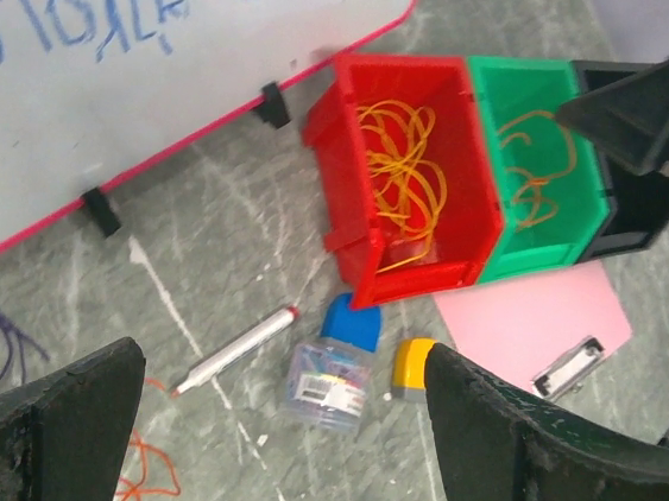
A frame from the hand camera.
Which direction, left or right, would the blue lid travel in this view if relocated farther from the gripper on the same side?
right
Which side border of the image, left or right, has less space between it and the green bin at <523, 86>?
right
